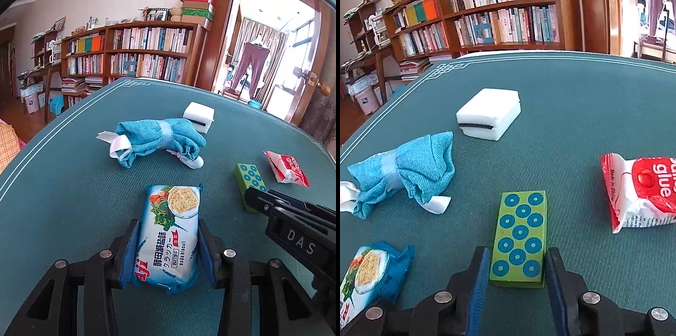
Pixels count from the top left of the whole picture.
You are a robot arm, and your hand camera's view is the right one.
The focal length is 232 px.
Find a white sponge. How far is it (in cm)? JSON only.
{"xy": [489, 113], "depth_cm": 20.0}
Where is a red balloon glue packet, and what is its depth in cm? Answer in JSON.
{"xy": [654, 198], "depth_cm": 11.7}
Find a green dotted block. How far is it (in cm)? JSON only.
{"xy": [521, 237], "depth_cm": 13.0}
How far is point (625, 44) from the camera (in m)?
1.962
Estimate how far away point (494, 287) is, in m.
0.128
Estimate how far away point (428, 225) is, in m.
0.165
